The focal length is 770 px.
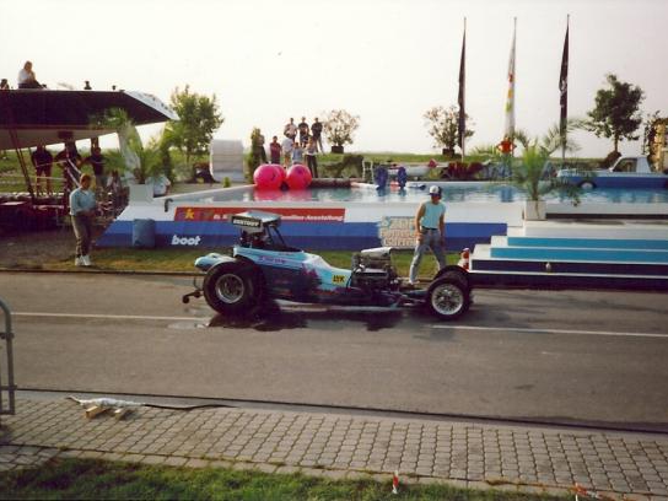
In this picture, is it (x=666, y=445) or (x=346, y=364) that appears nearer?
(x=666, y=445)

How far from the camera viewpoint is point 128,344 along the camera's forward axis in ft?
33.2

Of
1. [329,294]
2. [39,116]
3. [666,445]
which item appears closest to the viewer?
[666,445]

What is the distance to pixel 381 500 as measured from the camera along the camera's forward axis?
16.8 feet

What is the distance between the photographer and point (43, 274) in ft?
54.5

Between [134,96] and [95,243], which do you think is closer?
[95,243]

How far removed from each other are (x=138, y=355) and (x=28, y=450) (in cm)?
349

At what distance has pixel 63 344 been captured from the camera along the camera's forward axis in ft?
33.4

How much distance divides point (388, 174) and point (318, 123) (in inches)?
180

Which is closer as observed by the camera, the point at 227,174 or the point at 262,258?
the point at 262,258

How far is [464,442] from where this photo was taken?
631cm

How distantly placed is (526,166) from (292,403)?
12.2 metres

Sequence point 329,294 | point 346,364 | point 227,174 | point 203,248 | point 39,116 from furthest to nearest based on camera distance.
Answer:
1. point 227,174
2. point 39,116
3. point 203,248
4. point 329,294
5. point 346,364

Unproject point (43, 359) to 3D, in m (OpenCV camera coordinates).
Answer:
(-3.51, 1.31, 9.39)

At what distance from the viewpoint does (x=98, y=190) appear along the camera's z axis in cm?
2379

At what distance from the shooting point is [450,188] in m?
31.2

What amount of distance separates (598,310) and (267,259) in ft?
17.9

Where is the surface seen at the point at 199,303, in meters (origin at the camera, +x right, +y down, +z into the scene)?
(-2.26, 0.90, 13.05)

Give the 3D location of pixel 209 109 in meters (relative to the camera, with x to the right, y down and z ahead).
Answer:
(-8.38, -9.46, 52.11)

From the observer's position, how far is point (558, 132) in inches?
723

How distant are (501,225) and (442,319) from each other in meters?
7.18

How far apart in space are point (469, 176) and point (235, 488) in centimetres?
2914

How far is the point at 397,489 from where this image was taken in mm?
5252
